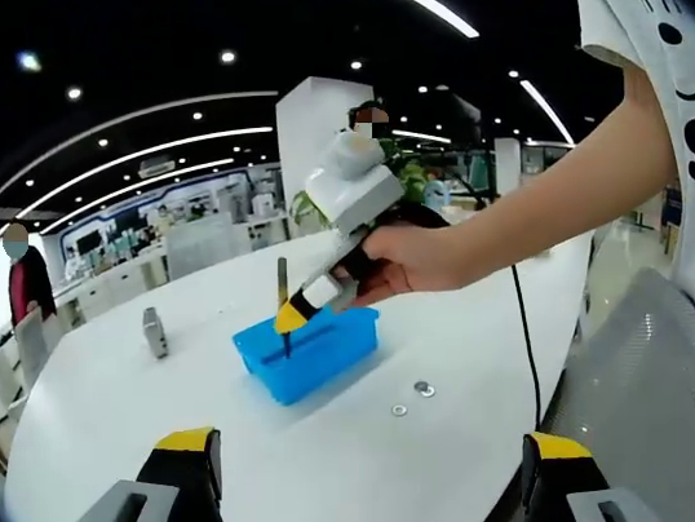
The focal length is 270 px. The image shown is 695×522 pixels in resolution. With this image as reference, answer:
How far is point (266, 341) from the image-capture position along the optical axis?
0.363 m

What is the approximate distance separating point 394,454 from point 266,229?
13.549 feet

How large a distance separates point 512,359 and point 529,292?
23.6cm

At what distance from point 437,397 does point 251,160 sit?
230.26 inches

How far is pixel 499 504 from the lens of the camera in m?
0.118

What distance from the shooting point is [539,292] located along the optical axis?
17.46 inches

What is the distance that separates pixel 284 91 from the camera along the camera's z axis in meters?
3.274

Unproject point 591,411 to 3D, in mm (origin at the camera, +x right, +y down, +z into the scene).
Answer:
(239, 139, 156)

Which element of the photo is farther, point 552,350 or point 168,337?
point 168,337

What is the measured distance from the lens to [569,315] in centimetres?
34.4

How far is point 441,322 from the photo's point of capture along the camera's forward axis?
1.315ft

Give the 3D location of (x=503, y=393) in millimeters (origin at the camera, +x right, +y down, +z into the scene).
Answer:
(167, 139, 233)

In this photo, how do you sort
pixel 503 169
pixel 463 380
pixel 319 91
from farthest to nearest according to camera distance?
pixel 503 169 > pixel 319 91 > pixel 463 380

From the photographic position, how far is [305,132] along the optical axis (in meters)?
3.131

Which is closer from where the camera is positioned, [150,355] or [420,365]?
[420,365]

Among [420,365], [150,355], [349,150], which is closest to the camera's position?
[349,150]

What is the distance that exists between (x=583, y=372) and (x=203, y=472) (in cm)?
37.0

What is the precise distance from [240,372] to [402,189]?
0.315 m

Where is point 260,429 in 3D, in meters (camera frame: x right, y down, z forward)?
(-0.097, 0.172, 0.238)

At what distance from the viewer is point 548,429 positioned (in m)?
0.168

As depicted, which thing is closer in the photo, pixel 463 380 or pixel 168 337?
pixel 463 380

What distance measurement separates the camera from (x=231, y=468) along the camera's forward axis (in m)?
0.188

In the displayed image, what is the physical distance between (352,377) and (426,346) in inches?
4.46
